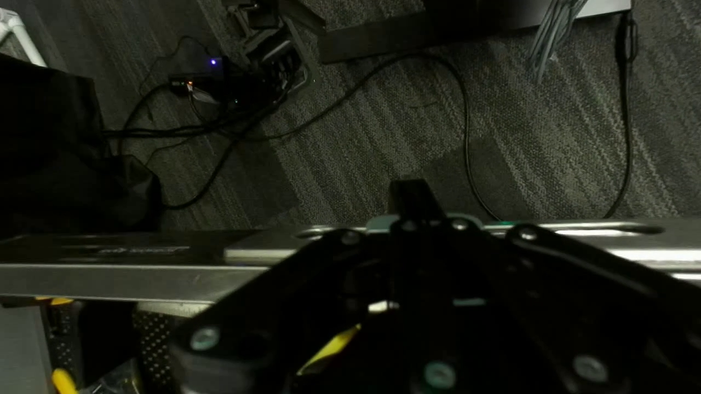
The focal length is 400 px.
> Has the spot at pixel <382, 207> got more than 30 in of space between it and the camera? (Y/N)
Y
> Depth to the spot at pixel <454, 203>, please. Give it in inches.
Estimated at 36.8 in.
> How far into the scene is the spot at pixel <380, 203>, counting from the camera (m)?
It's about 0.999 m away.
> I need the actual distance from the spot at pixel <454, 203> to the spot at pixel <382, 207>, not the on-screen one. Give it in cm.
It's about 17.6 cm.
